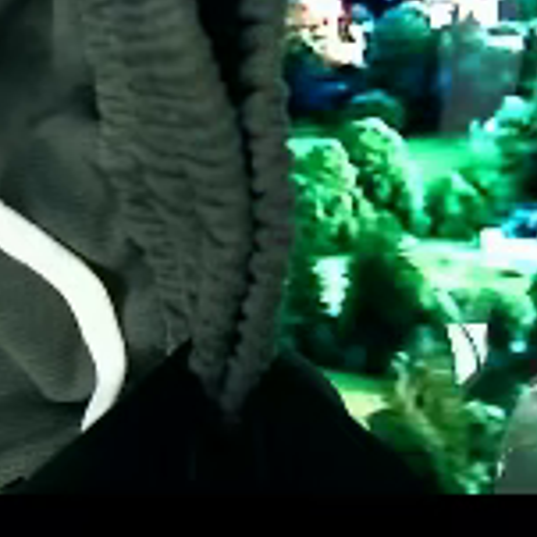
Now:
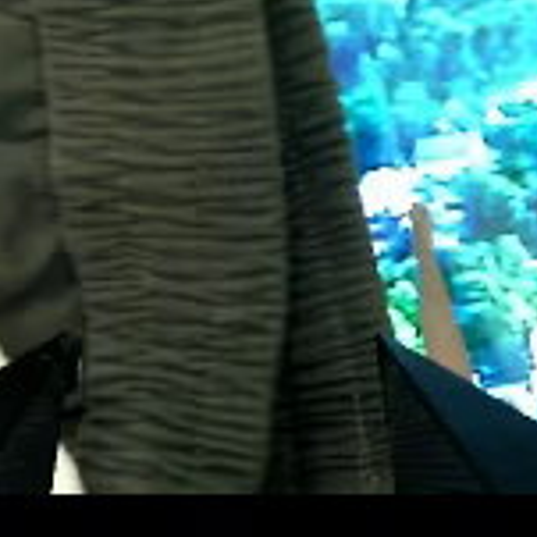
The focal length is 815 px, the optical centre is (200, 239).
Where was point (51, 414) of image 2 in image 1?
on the gripper
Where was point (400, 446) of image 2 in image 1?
on the gripper
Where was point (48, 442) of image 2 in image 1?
on the gripper
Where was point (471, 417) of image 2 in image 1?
on the gripper
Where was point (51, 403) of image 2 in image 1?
on the gripper
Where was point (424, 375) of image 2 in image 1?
on the gripper
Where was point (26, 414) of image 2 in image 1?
on the gripper
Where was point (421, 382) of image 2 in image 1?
on the gripper
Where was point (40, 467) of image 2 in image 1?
on the gripper
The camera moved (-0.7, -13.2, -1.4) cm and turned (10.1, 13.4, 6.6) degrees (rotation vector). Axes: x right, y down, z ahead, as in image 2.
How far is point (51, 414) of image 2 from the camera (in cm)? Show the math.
Same point in image 1: it moves with the camera, so can't triangulate
Depth ≈ 14.7 cm
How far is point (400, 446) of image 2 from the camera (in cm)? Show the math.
Same point in image 1: it moves with the camera, so can't triangulate
Depth ≈ 15.0 cm
